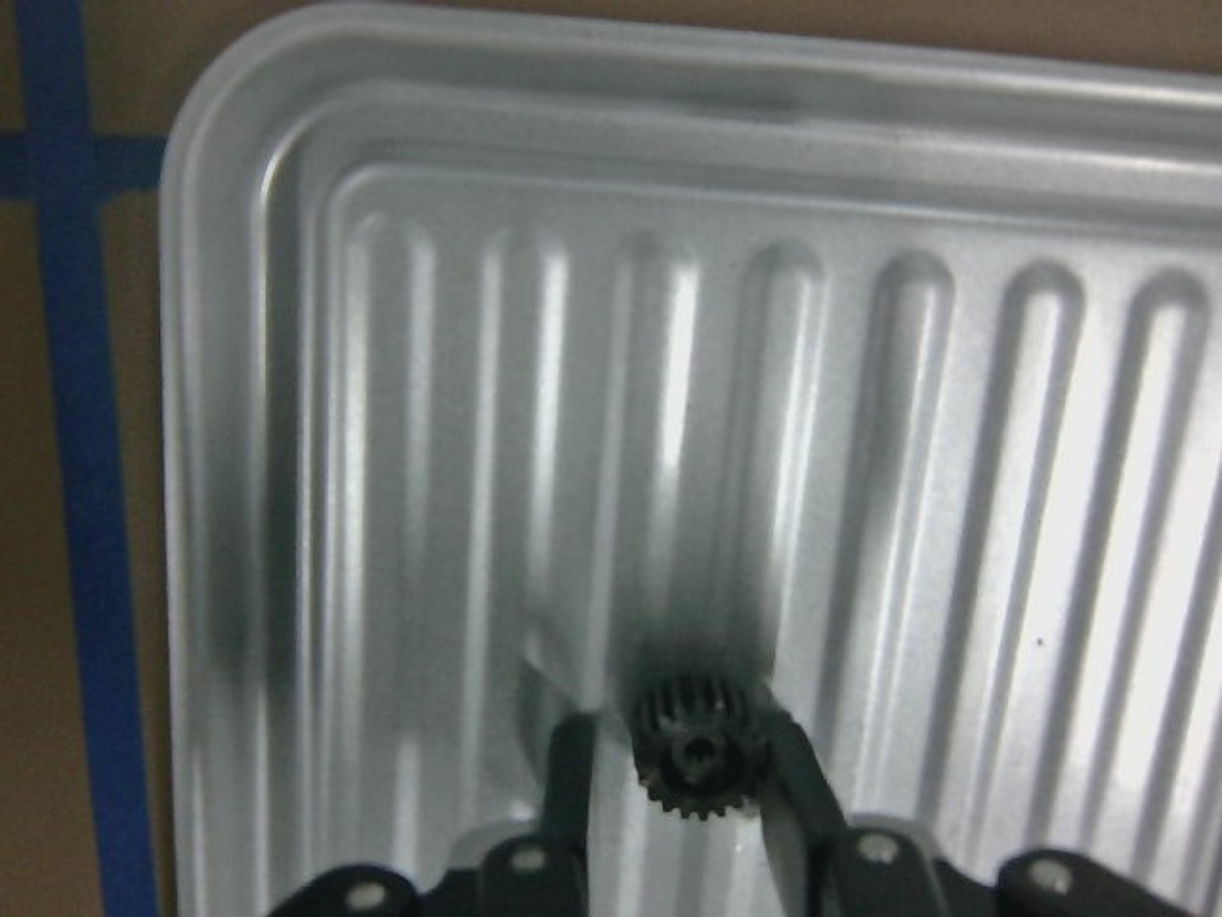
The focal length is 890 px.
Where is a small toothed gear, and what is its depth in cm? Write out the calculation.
Location: (697, 736)
Edge pixels: (699, 675), (699, 816)
Span in the image = 816 - 675 = 141 px
Actual span ≈ 2.2 cm
Depth = focal length * actual span / span in the image = 890 * 2.2 / 141 = 13.9 cm
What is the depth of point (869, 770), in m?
0.156
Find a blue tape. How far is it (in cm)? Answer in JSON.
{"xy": [65, 186], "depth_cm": 13.4}
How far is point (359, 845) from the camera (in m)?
0.157
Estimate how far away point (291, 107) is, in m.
0.128
